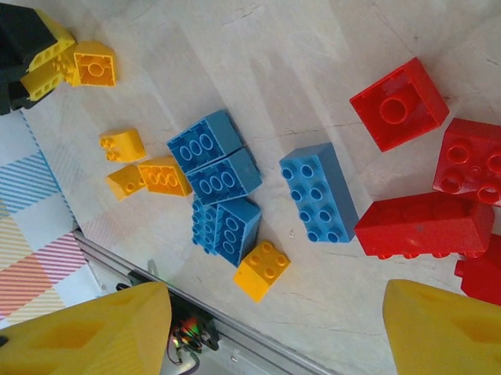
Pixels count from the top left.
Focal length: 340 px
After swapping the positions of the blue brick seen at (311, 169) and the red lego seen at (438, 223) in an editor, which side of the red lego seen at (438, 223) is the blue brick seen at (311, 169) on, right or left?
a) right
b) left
a)

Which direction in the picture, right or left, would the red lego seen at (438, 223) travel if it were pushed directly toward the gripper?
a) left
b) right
a)

